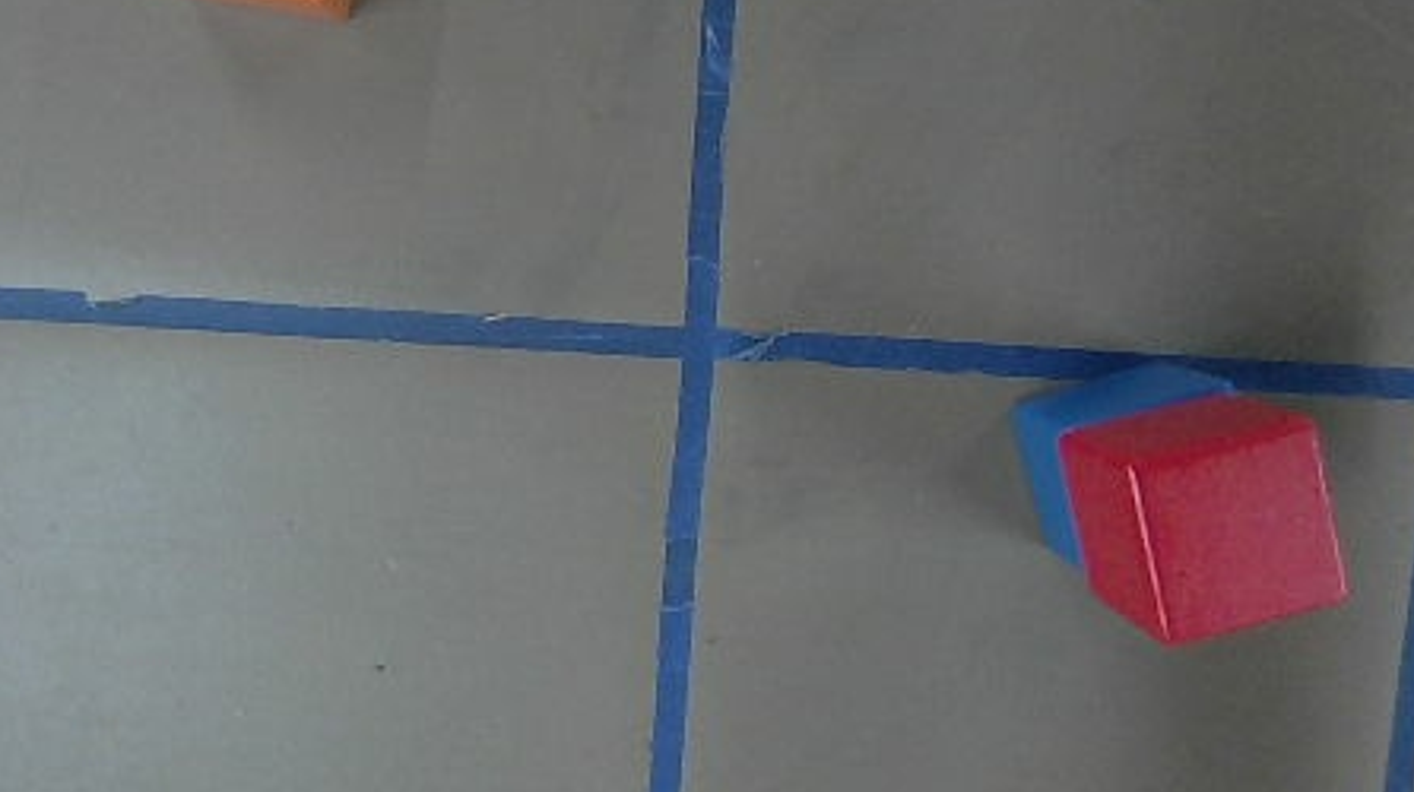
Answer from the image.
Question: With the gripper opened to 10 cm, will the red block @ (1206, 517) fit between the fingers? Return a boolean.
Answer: true

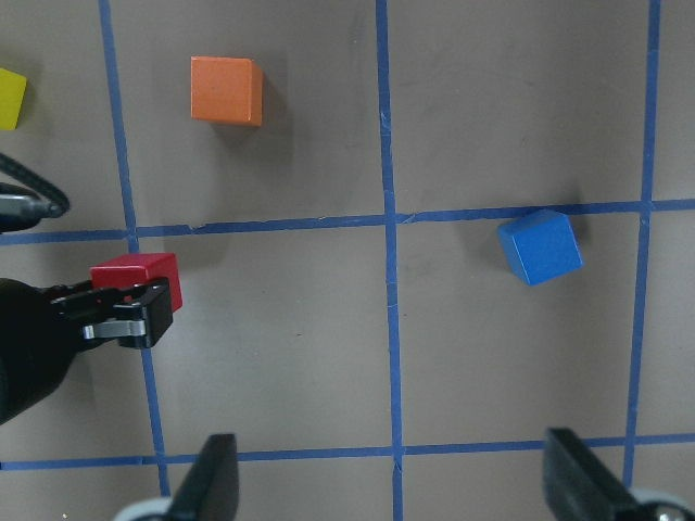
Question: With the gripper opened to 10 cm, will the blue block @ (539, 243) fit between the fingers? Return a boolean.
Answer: true

